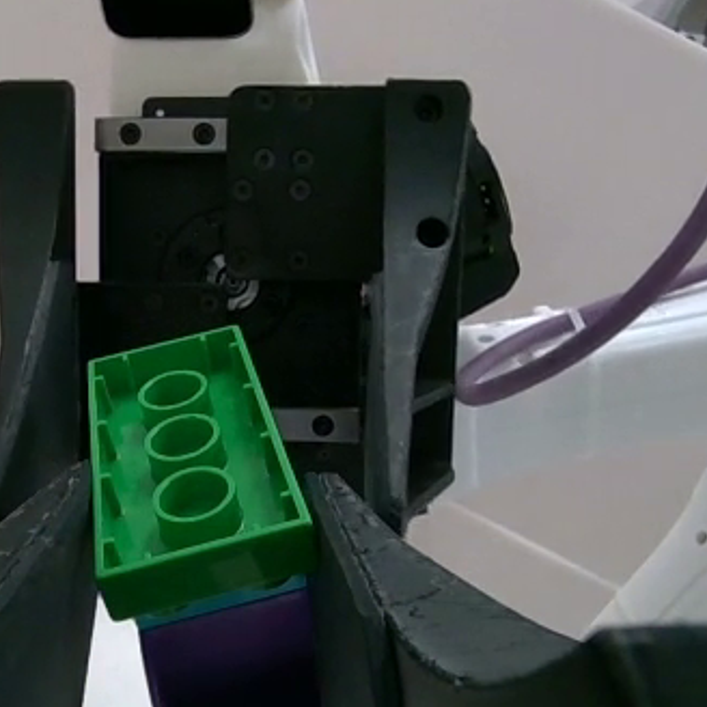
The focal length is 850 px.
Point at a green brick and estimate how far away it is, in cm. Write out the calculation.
Location: (199, 511)
Endpoints: (95, 492), (283, 448)
Apparent size = √((283 - 95)² + (492 - 448)²) = 193 px
Physical size ≈ 3.0 cm
Depth = focal length · physical size / apparent size = 850 · 3.0 / 193 = 13.2 cm
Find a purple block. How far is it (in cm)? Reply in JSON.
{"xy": [233, 673], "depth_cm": 13.5}
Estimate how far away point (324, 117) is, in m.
0.21
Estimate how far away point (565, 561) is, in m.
0.78
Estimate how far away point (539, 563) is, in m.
0.78
